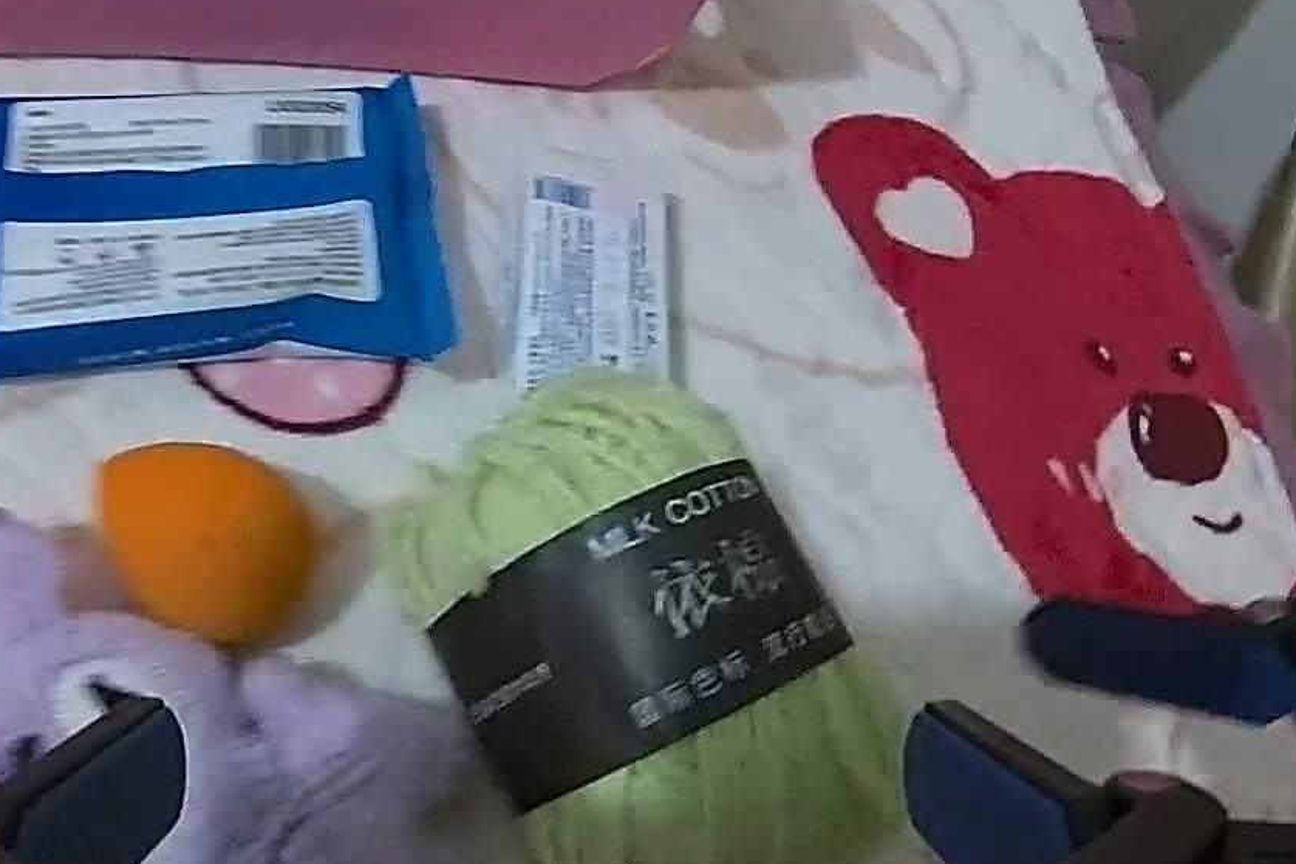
[request] quick one: in the image, would the light green yarn ball at (709, 838) go down or up to get to the orange ball at (211, 538)?
[reply] Up
[request] Seen from the wrist camera, is moving the light green yarn ball at (709, 838) toward the orange ball at (211, 538) a move to the right or to the left?
[reply] Left
[request] Looking at this image, is the orange ball at (211, 538) too wide for a gripper whose fingers open to 11 cm?
[reply] Nope
